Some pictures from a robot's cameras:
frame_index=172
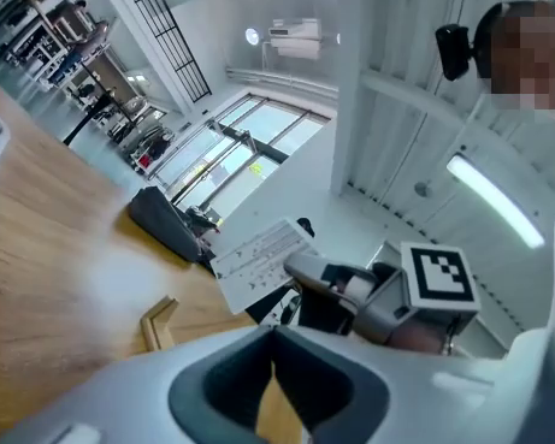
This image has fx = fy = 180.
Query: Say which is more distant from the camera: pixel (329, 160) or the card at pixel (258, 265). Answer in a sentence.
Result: Pixel (329, 160) is farther.
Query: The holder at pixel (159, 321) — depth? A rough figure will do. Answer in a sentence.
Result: It's roughly 228 millimeters from the lens.
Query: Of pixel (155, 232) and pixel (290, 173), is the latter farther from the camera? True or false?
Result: true
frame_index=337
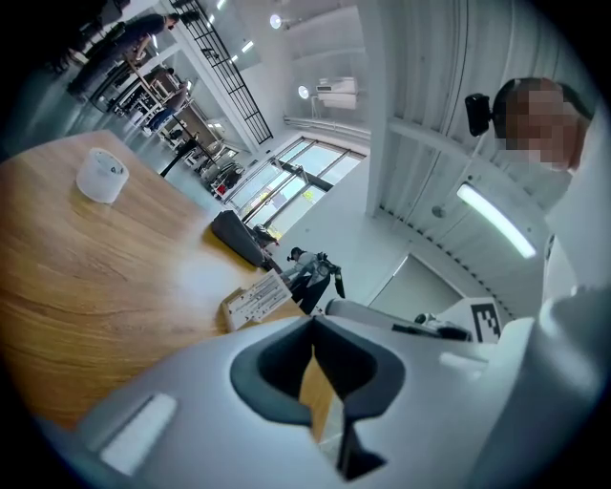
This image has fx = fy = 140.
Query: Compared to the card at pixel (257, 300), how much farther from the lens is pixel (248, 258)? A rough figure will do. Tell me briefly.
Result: By about 386 millimeters.
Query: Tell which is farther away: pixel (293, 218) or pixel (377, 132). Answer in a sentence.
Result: I'd go with pixel (293, 218).
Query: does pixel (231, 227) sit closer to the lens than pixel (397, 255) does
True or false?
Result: true
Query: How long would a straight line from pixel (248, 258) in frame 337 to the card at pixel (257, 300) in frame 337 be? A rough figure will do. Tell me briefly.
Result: Approximately 430 millimeters.
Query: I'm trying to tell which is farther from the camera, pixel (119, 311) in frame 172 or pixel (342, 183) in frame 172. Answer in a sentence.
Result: Pixel (342, 183) in frame 172 is further.
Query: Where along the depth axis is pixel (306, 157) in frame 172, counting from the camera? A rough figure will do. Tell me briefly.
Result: Somewhere near 3430 millimeters.
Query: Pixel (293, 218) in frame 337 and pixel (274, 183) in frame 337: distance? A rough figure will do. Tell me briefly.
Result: Roughly 1458 millimeters in a straight line.
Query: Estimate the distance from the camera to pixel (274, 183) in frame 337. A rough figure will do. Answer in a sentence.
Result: I'd estimate 4193 millimeters.
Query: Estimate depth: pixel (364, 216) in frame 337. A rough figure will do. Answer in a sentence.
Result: Pixel (364, 216) in frame 337 sits about 2944 millimeters away.
